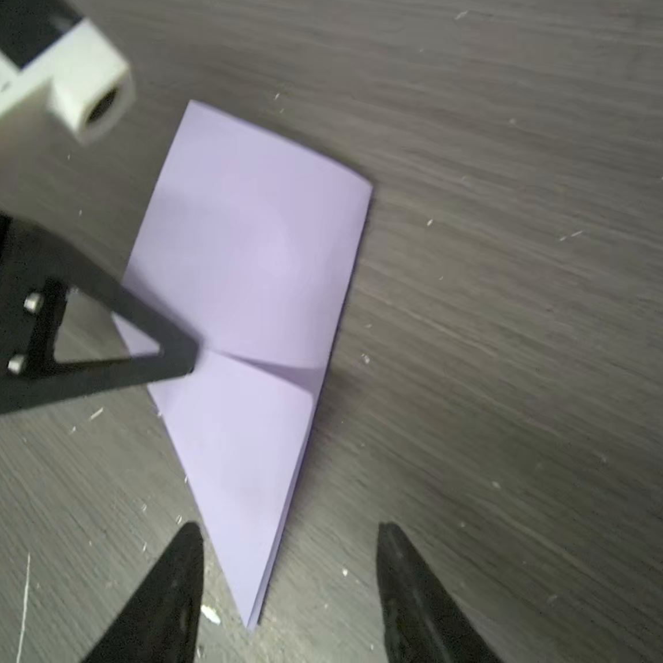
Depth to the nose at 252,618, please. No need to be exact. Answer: 16 cm
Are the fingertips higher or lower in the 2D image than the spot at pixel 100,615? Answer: Higher
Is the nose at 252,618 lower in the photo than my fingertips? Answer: Yes
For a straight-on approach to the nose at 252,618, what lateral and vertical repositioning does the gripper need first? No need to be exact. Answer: Left: 1 cm, down: 9 cm
